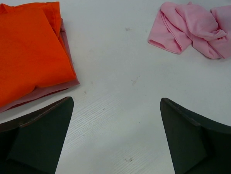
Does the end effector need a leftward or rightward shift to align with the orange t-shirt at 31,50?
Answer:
Left.
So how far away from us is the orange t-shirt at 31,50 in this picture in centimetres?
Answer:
29.6 cm.
